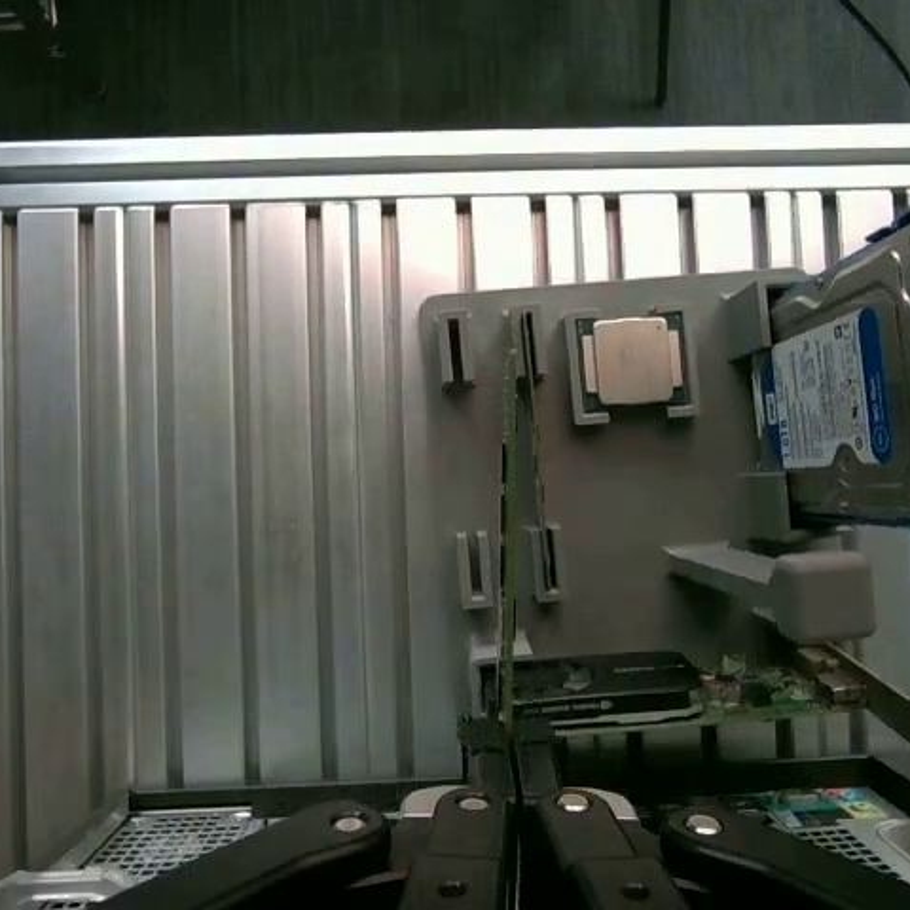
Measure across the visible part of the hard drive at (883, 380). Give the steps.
Actual size ≈ 10.2 cm
Endpoints: (877, 244), (890, 522)
Size in the image = sqrt((890 - 877)^2 + (522 - 244)^2) = 278 px
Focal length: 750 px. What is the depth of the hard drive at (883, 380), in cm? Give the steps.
Depth = focal length * actual size / size in the image = 750 * 10.2 / 278 = 27.5 cm
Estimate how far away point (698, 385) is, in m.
0.378
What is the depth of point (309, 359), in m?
0.391
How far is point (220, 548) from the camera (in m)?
0.386
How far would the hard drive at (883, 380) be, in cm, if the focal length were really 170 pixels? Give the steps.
Depth = focal length * actual size / size in the image = 170 * 10.2 / 278 = 6.2 cm
